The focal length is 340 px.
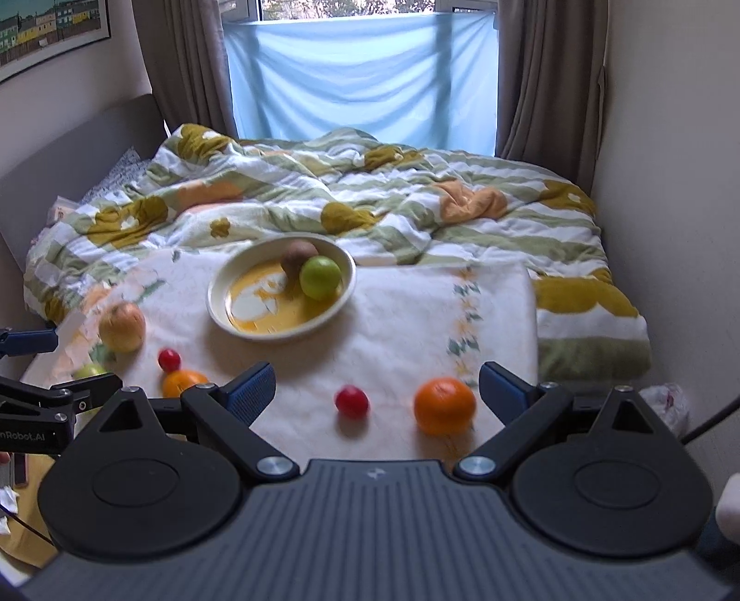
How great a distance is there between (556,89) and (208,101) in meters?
1.55

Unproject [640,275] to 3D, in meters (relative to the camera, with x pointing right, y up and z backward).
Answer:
(0.755, 0.025, -0.763)

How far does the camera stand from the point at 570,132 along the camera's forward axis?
1129 millimetres

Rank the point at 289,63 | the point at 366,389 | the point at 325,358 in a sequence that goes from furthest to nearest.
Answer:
the point at 289,63 → the point at 325,358 → the point at 366,389

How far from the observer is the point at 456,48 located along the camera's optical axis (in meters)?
1.19

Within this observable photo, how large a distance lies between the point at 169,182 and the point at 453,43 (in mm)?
1272

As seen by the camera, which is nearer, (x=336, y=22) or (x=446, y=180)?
(x=446, y=180)

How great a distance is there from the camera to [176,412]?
0.08m

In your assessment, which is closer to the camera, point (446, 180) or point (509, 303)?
point (509, 303)

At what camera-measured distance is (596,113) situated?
0.98 metres

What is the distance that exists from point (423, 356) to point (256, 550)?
0.34 meters

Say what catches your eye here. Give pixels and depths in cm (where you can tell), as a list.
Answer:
- small green fruit [89,371]
- orange [444,405]: 27.7 cm
- red fruit [352,401]: 30.7 cm
- cream bowl [217,305]: 40.5 cm

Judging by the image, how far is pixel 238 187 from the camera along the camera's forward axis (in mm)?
1004

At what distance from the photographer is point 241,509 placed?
4.4 centimetres

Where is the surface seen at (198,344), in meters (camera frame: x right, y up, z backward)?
(-0.219, -0.075, -0.386)

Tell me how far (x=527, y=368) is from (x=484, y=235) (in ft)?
1.91

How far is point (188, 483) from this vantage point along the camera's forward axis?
4.6cm

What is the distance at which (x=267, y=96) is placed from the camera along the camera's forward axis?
1483mm
